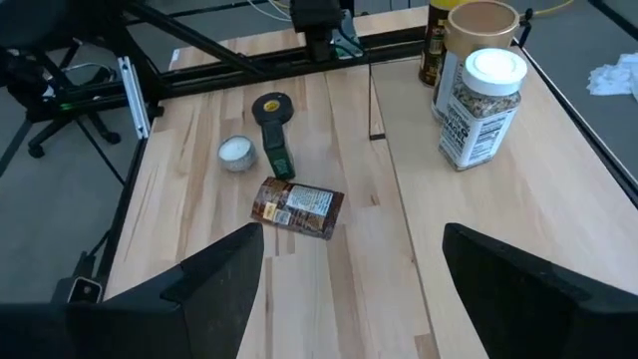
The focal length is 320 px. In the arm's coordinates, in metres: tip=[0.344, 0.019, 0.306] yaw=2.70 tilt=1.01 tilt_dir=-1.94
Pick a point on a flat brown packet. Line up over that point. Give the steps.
Flat brown packet: at (298, 206)
Going straight down, the gripper lands: below the image
Gap right in the image ~ -0.085 m
Gap up in the image ~ 0.209 m
Image right, in the arm's axes = (cos(yaw), sin(yaw)) = (cos(2.70), sin(2.70)) = (-0.904, 0.427)
Image up, in the arm's axes = (-sin(yaw), cos(yaw)) = (-0.427, -0.904)
Move = gap right * image right + gap up * image up = -0.085 * (-0.904, 0.427) + 0.209 * (-0.427, -0.904) = (-0.012, -0.225) m
New position = tip + move = (0.344, 0.019) + (-0.012, -0.225) = (0.332, -0.206) m
Length of the move = sqrt((-0.012)**2 + (-0.225)**2) = 0.225 m
Lined up to begin with (within 0.02 m)? 0.225 >= 0.02, so no
